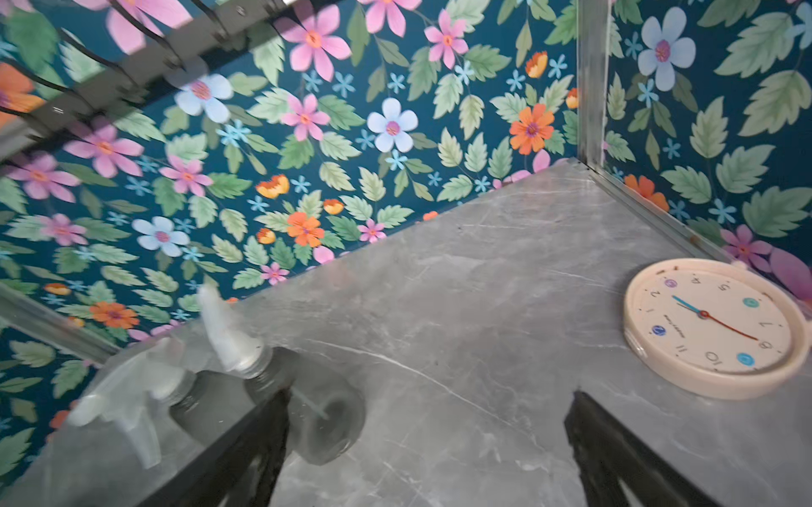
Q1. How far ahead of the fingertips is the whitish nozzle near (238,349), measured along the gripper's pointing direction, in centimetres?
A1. 12.0 centimetres along the approach axis.

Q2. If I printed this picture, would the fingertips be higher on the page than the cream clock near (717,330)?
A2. No.

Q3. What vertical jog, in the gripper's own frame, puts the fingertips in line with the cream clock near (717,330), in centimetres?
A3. Move the gripper 8.5 centimetres down.

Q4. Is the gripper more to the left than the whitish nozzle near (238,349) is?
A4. no

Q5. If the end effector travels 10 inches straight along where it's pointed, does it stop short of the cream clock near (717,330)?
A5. no

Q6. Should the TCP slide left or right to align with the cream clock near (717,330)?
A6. The cream clock near (717,330)? right.

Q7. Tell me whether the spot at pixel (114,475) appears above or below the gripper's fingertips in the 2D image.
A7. In the 2D image, the spot at pixel (114,475) is below the gripper's fingertips.

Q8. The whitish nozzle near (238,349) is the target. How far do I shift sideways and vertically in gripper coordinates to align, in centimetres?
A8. It's 15.9 centimetres left and 9.7 centimetres down.

